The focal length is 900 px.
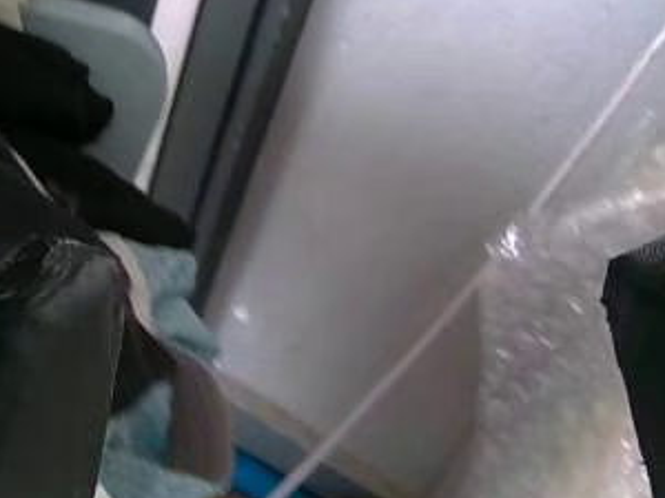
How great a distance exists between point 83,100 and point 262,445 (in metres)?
0.556

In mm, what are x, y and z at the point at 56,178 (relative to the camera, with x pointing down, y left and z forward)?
(-30, 115, 371)

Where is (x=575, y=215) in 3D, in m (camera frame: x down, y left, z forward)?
(-0.008, -0.061, 0.230)

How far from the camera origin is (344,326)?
2.891 ft

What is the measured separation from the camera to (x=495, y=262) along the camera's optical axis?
0.817 feet

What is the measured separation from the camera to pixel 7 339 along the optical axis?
0.071 m

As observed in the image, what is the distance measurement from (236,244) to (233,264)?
0.022 m

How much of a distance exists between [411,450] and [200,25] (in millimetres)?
464

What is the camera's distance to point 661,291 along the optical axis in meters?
0.092

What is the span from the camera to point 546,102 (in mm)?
731

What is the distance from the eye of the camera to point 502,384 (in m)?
0.285

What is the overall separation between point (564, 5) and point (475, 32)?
0.073m

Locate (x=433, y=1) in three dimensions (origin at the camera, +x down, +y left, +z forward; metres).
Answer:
(-0.202, -0.082, 0.727)

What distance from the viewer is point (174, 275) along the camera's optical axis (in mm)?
379

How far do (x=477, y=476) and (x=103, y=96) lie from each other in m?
0.261

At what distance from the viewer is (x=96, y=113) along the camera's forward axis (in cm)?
43.2

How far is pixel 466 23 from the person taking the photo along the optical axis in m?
0.726
